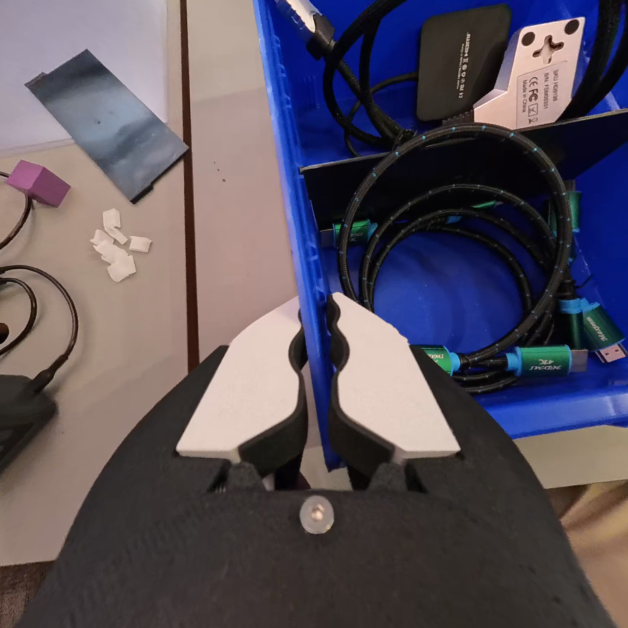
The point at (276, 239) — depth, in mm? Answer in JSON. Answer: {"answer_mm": 226}
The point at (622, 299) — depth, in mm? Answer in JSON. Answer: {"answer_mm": 168}
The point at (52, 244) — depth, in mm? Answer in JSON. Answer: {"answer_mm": 256}
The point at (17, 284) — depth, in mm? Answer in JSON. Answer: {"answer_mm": 249}
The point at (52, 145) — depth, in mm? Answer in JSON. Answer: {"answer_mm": 283}
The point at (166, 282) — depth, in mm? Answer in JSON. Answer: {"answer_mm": 237}
